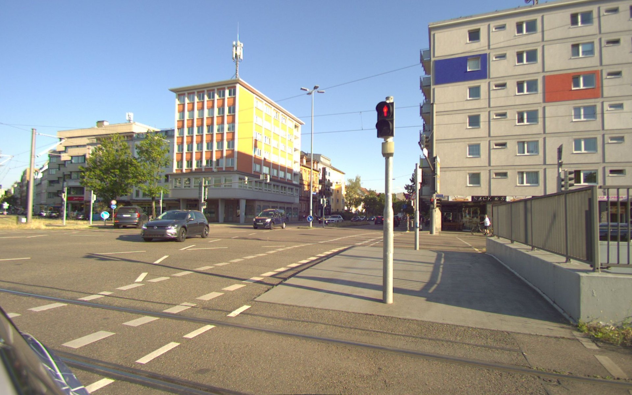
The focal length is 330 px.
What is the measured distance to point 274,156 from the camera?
6546 cm

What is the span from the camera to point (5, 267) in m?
8.43

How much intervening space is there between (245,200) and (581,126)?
43.7 m

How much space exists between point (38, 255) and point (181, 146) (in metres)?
49.5

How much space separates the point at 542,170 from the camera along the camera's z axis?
29828mm

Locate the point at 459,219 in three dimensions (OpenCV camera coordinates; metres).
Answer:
(17.55, 2.68, 38.81)

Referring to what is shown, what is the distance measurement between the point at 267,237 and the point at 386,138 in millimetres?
16252

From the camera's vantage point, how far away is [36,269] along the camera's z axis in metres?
8.18

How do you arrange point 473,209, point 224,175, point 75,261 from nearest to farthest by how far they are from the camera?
point 75,261 → point 473,209 → point 224,175

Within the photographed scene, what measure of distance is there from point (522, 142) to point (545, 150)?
2.00 metres

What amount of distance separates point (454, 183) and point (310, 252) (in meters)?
25.2

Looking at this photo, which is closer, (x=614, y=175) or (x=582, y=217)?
(x=582, y=217)

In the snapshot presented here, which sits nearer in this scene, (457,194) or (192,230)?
(192,230)

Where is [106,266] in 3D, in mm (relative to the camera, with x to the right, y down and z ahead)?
(-5392, 1804, 8657)

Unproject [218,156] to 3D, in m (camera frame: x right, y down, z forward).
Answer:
(-15.37, -6.44, 54.20)

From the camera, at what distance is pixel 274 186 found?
211 feet

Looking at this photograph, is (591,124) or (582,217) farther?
(591,124)

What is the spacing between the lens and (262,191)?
60099 millimetres

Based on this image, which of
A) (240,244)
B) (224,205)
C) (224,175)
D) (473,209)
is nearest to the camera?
(240,244)

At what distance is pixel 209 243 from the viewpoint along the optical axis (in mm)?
14972

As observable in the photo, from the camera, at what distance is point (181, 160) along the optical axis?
57.0 meters

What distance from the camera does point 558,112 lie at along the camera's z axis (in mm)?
29661

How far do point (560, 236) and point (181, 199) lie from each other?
5659 cm
